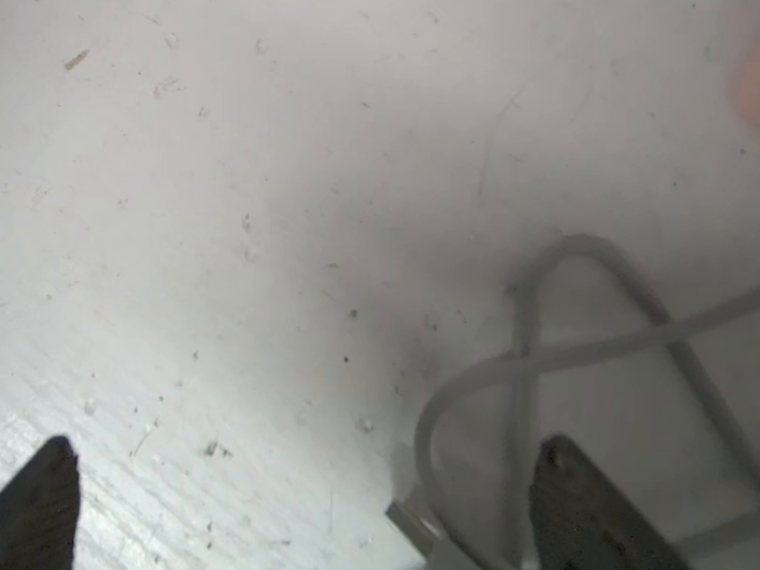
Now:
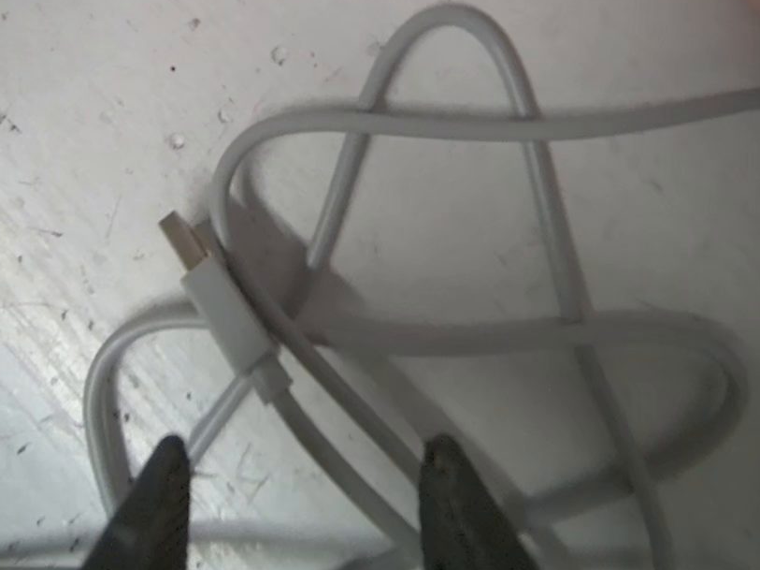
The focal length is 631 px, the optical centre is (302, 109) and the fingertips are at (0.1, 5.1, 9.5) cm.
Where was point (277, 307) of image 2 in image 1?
[499, 559]
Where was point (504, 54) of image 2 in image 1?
[622, 266]
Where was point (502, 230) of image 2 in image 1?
[675, 426]
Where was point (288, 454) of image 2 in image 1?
out of view
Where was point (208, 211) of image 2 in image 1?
[413, 482]
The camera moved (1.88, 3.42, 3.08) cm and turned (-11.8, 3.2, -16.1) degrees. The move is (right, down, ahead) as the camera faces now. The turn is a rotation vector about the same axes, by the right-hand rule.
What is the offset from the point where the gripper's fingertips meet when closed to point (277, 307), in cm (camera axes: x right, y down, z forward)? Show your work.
In image 1: (499, 559)
Lens distortion: small, but non-square pixels can throw off triangulation
Estimated depth ≈ 13.8 cm
Right of the camera ≈ -0.6 cm
Down from the camera ≈ 4.1 cm
From the fingertips = (right, down, depth) - fingertips = (-0.6, 4.1, 13.8) - (0.1, 5.1, 9.5) = (-0.7, -1.0, 4.3) cm
Between the fingers? no
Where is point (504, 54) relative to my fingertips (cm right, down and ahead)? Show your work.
In image 1: (622, 266)
Lens distortion: small, but non-square pixels can throw off triangulation
Estimated depth ≈ 14.0 cm
Right of the camera = (x - centre x) · depth / focal length = (504 - 302) · 14.0 / 631 = 4.5 cm
Down from the camera = (y - centre y) · depth / focal length = (54 - 109) · 14.0 / 631 = -1.2 cm
From the fingertips = (right, down, depth) - fingertips = (4.5, -1.2, 14.0) - (0.1, 5.1, 9.5) = (4.4, -6.3, 4.5) cm
Between the fingers? no
